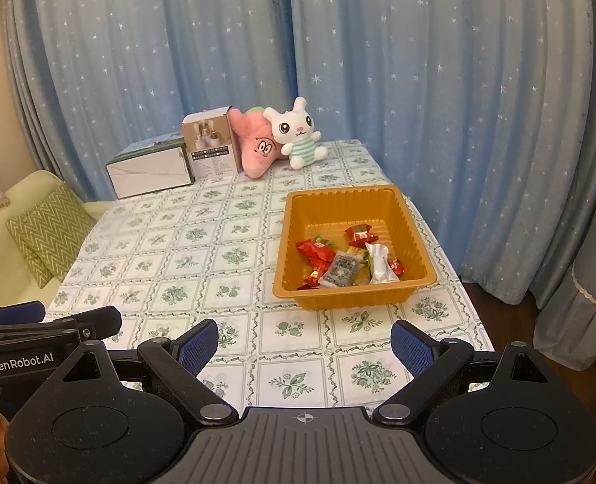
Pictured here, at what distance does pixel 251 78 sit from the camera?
3.020ft

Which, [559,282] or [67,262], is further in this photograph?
[67,262]

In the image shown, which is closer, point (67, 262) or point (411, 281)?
point (411, 281)

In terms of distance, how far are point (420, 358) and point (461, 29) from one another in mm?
993

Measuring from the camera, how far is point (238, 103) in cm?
100.0

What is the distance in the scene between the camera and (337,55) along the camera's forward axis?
792 millimetres

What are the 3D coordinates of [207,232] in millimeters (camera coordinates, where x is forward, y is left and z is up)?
(630, 192, 21)

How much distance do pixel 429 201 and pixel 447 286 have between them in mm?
731

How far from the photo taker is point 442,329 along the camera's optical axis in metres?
0.369

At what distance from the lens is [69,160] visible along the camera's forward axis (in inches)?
49.41

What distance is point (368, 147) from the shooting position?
1.019m

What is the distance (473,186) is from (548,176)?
316 mm

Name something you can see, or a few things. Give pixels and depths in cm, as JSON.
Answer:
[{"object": "orange plastic tray", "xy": [411, 229], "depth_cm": 45.0}, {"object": "pink plush", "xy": [254, 143], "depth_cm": 79.9}, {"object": "small carton", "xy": [211, 148], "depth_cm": 79.4}, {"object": "grey packet", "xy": [340, 270], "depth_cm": 45.3}, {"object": "white bunny plush", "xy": [298, 133], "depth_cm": 76.0}, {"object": "white box", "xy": [150, 170], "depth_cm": 79.5}]

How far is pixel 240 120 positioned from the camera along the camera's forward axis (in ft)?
2.546

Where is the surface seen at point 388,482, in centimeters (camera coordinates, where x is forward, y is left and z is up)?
(3.6, -1.4, -3.9)

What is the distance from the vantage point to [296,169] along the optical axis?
2.639 feet

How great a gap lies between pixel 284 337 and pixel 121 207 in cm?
67.5

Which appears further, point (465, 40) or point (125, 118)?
point (125, 118)
